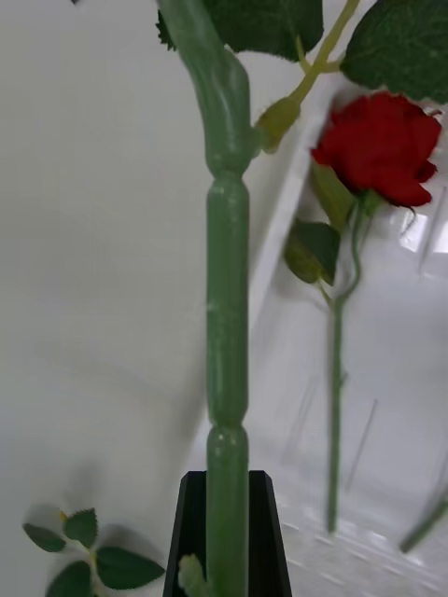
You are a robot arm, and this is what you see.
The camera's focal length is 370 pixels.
How far back from the lens is the surface at (393, 460)?
[1] 45 inches
[2] 11 inches
[3] 93 inches
[4] 22 inches
2

Tell me how far into the scene the surface at (146, 248) sits, measured from the camera.
[1] 13 inches
[2] 24 inches
1

The surface at (335, 195) and the surface at (49, 181): which of them is farther from the lens?
[1] the surface at (49, 181)
[2] the surface at (335, 195)
1

